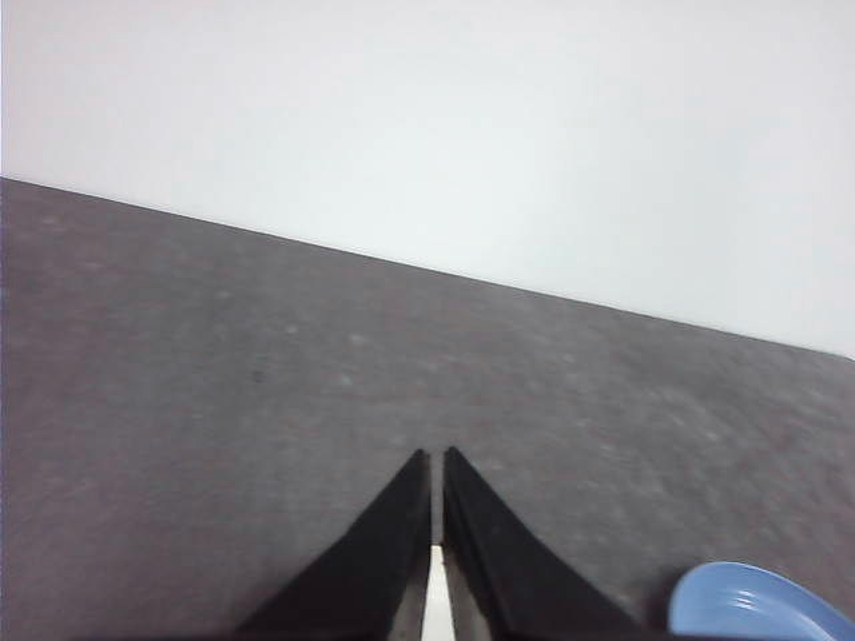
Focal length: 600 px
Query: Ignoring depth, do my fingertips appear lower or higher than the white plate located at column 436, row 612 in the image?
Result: higher
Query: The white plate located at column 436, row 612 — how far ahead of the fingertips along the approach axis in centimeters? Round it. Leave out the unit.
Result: 19
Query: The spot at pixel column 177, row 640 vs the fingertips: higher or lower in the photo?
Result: lower
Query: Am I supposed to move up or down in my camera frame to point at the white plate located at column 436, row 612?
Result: down
